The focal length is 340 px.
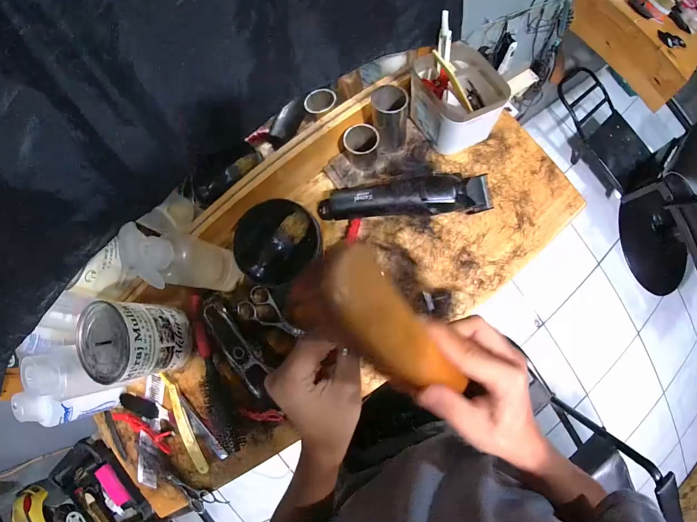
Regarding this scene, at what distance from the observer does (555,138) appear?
126.8cm

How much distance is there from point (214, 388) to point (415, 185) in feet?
1.107

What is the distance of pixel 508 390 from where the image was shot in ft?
0.665

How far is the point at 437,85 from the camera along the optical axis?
1.039 ft

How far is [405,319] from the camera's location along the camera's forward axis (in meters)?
0.200

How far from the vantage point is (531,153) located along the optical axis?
1.292 ft

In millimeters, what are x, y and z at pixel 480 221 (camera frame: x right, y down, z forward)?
(158, -49, 387)

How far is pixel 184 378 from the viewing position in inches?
15.40

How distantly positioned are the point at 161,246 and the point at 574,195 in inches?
19.17

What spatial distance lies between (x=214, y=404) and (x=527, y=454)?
353mm

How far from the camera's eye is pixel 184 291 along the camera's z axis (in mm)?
414

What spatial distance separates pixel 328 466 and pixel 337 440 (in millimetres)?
35

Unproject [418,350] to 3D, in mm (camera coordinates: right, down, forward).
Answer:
(44, 56, 206)

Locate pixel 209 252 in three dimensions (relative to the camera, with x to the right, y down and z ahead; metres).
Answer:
(-0.154, -0.012, 0.356)

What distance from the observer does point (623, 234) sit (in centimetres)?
114.7

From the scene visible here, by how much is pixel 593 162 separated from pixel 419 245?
133.8cm

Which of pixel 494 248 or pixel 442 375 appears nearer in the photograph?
pixel 442 375

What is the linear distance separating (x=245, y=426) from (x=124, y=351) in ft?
0.593

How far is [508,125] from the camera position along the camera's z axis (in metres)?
0.402
